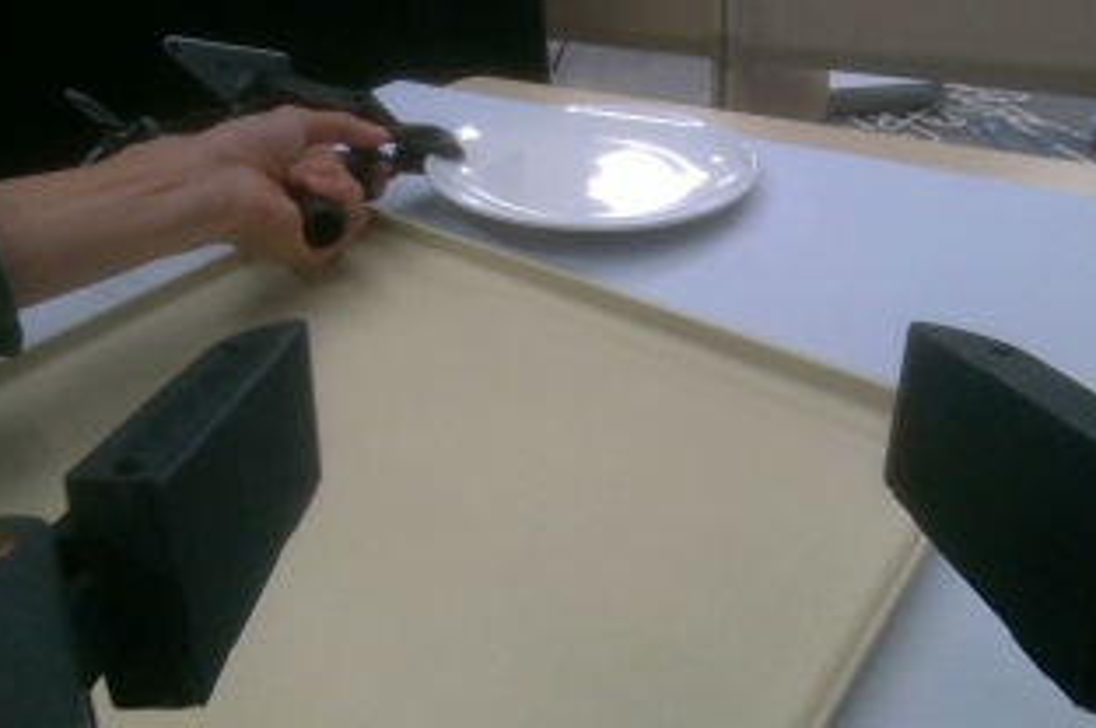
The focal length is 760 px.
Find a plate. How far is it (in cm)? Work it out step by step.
Location: (576, 166)
Edge pixels: (428, 168), (754, 168)
Span in the image = 754 - 428 = 326 px
Actual span ≈ 20.5 cm
Distance from the camera = focal length · actual span / span in the image = 760 · 20.5 / 326 = 47.8 cm
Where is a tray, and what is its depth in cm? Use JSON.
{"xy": [607, 544], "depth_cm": 25.0}
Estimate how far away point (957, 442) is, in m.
0.090
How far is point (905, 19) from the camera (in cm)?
104.5
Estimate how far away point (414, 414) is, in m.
0.316
